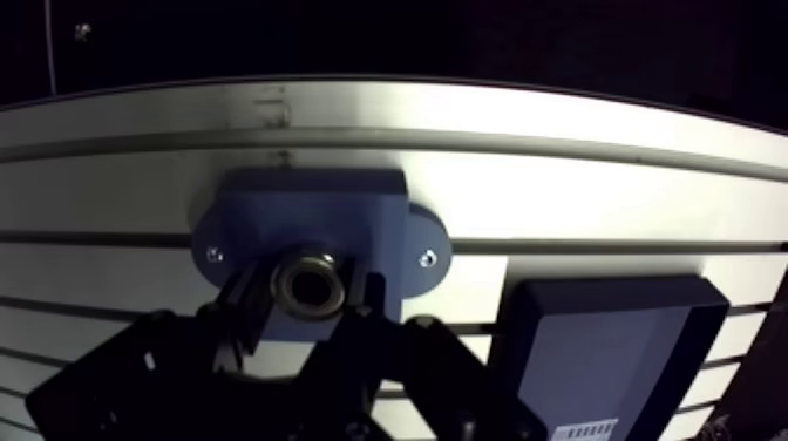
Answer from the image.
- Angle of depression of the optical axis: 68 deg
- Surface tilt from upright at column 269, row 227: 88 deg
